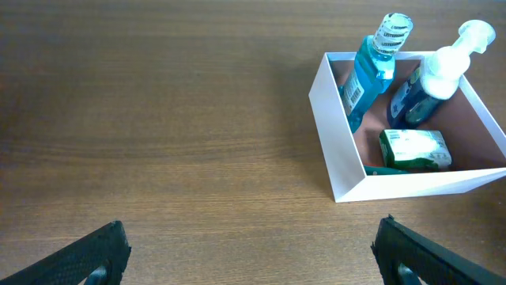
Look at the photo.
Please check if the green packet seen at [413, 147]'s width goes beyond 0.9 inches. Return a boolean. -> true
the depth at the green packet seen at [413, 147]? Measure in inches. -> roughly 14.5 inches
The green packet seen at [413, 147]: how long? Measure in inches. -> roughly 3.5 inches
